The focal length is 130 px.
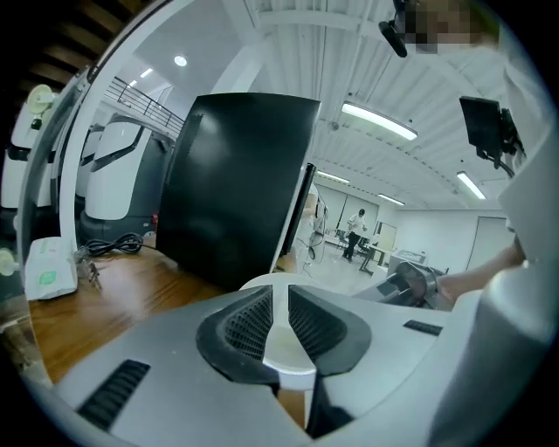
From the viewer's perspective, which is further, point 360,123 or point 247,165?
point 360,123

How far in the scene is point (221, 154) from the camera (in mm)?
307

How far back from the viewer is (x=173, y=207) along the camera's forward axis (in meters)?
0.344

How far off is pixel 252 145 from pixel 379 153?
4.726m

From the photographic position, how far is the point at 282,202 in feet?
0.970

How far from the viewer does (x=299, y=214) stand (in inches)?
30.14

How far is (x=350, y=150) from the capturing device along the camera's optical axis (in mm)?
3773

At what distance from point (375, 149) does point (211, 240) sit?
4756 millimetres

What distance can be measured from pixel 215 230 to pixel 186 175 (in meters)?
0.192

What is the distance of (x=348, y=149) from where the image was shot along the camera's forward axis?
148.64 inches

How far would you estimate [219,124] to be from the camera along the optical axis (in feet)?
0.994

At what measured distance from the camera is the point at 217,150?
1.009 ft

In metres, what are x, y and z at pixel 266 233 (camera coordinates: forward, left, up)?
(0.305, 0.029, -0.024)

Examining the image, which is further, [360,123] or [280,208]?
[360,123]

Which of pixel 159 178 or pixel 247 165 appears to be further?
pixel 159 178

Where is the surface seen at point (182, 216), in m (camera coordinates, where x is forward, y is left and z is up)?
(0.338, 0.283, 0.019)

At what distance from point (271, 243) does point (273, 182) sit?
0.458 ft

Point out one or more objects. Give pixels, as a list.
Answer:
- person [357, 230]
